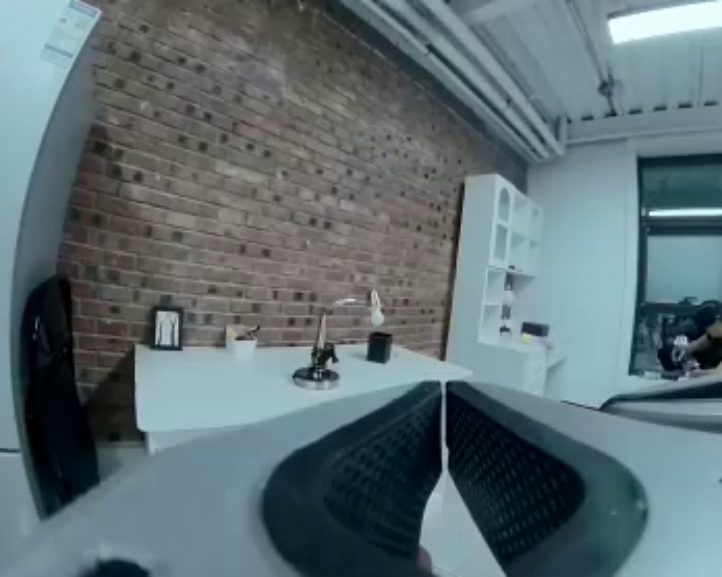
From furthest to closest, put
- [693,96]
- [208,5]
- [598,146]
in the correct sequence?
[598,146] → [693,96] → [208,5]

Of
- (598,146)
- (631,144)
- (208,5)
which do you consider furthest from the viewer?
(598,146)

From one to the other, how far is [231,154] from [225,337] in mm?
732

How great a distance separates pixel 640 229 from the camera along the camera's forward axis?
2.17 metres

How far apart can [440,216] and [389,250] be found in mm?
534

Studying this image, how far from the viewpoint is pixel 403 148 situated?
1.77m

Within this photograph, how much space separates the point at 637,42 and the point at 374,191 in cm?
220.4

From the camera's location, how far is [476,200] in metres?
2.02

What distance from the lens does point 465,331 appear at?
2.04 m

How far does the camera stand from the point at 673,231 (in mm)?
2001

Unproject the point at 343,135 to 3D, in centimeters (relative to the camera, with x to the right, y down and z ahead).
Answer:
(-11.5, -77.2, 150.7)

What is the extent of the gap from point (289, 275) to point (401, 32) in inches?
58.10

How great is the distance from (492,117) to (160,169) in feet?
7.53

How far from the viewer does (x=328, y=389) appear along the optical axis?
103.2 cm

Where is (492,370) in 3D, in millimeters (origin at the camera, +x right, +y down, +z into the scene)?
(811, 547, 1880)

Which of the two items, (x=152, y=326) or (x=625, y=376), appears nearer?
(x=152, y=326)

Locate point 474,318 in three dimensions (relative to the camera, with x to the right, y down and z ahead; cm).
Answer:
(73.4, 21.5, 199.4)

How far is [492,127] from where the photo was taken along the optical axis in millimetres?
2379

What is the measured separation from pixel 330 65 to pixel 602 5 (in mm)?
1740

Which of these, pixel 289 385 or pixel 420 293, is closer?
pixel 289 385

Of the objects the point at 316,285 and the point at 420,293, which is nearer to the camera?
the point at 316,285

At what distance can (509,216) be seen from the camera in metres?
2.05

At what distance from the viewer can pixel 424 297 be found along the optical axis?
2.05 metres
